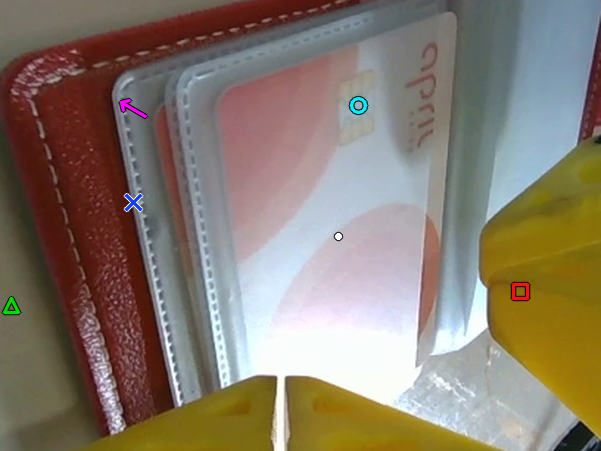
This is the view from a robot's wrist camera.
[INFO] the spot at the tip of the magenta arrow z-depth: 7 cm
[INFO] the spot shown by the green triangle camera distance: 8 cm
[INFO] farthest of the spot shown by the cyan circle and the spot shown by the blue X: the spot shown by the cyan circle
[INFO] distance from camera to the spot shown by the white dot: 11 cm
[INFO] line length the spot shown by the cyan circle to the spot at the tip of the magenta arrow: 4 cm
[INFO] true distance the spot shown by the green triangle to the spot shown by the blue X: 2 cm
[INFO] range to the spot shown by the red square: 10 cm
